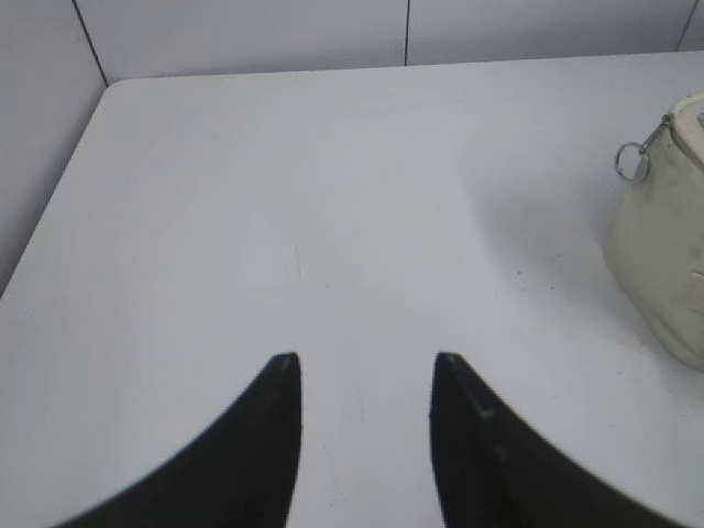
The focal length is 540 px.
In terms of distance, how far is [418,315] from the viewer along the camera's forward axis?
1.411ft

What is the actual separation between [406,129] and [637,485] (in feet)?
1.313

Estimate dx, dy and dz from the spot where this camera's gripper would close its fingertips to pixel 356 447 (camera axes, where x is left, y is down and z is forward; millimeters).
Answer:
(-1, 97, 238)

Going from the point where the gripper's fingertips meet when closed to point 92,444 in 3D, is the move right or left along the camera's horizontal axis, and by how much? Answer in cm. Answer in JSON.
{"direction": "left", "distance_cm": 17.6}

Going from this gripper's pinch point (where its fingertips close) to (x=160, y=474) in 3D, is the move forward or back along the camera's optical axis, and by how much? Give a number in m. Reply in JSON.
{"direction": "back", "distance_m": 0.047}

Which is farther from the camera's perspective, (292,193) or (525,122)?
(525,122)

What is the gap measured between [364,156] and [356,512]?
0.350 meters

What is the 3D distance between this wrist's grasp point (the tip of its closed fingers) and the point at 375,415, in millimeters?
267

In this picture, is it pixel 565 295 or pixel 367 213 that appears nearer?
pixel 565 295

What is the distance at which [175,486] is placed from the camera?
0.070 metres

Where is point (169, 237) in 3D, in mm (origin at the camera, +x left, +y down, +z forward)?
(167, -8, 497)

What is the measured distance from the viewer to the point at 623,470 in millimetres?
345

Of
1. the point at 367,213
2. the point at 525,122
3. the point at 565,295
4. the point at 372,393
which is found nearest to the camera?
the point at 372,393

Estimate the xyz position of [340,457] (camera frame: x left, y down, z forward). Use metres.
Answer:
(0.008, 0.138, 0.355)

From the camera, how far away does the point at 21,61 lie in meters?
0.523

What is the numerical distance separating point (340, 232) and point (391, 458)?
0.209 meters

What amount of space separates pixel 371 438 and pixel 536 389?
4.81 inches

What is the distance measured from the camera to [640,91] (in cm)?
63.7

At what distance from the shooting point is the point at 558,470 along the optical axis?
0.246 ft

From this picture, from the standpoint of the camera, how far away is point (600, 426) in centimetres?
36.5

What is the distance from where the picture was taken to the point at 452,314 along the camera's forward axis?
0.430 metres

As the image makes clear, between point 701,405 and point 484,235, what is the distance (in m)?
0.204

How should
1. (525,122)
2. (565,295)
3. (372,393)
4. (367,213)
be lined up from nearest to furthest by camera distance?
(372,393) → (565,295) → (367,213) → (525,122)

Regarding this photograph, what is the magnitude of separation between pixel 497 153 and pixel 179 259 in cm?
33.5

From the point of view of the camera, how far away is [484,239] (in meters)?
0.485

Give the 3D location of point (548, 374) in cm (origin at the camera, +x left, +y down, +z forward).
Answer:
(-14.2, 9.3, 39.3)

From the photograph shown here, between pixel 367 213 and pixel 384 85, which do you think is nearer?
pixel 367 213
